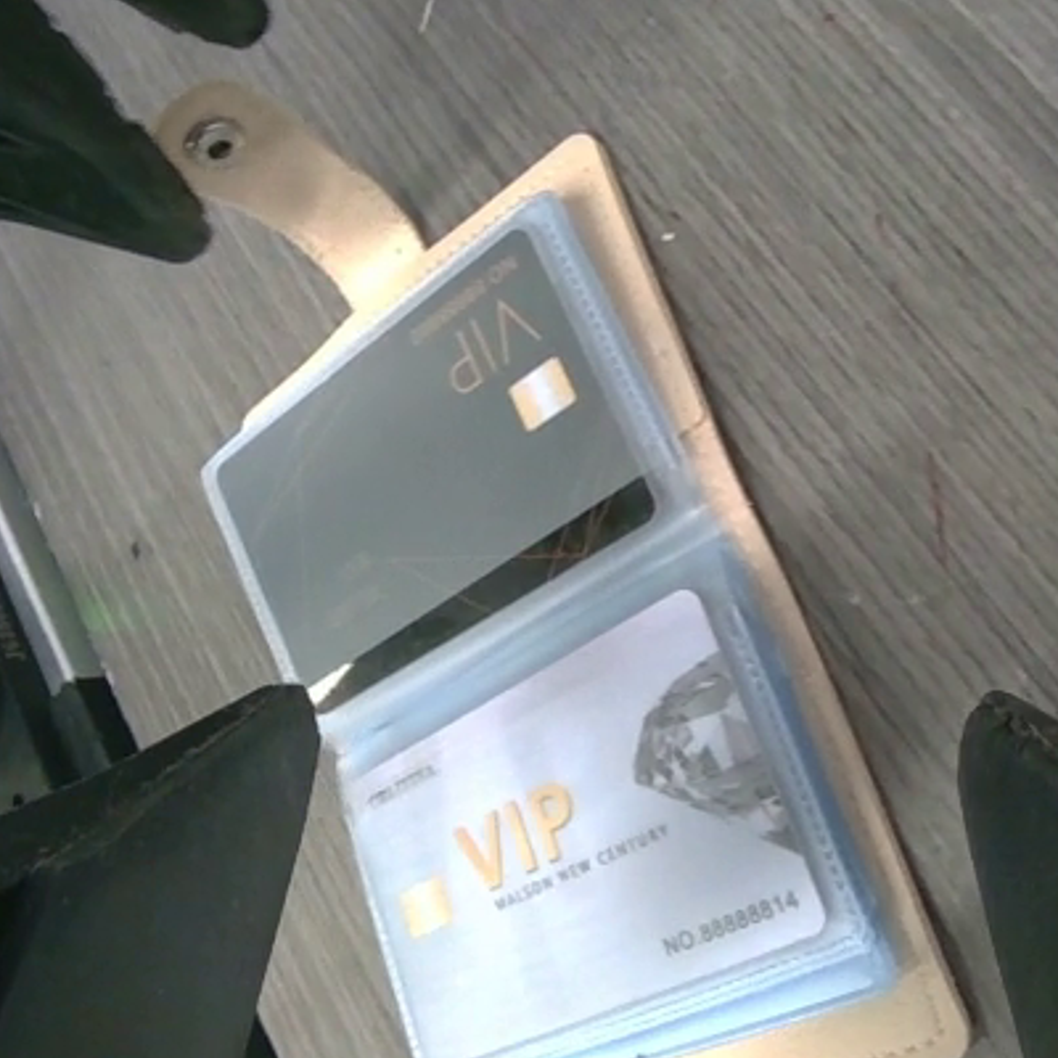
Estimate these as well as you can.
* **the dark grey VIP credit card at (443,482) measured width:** 5.4 cm
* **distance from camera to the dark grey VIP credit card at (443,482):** 19.9 cm
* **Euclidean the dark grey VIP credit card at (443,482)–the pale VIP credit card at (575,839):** 6.5 cm
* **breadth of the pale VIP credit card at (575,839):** 5.4 cm
